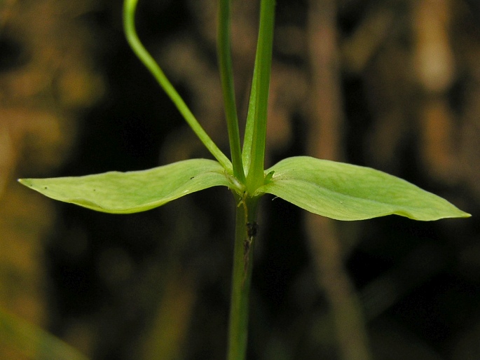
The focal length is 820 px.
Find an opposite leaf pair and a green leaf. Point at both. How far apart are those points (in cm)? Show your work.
Opposite leaf pair: pixel (286, 184), depth ≈ 9.7 cm
Green leaf: pixel (352, 192), depth ≈ 10.1 cm
Offset in the image plane ≈ 0.8 cm
Depth offset = 10.1 − 9.7 = 0.4 cm
Straight-line distance = √(offset in the image plane² + depth offset²) = √(0.8² + 0.4²) = 0.9 cm
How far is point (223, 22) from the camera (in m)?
0.08
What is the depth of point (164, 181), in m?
0.10
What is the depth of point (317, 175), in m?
0.10
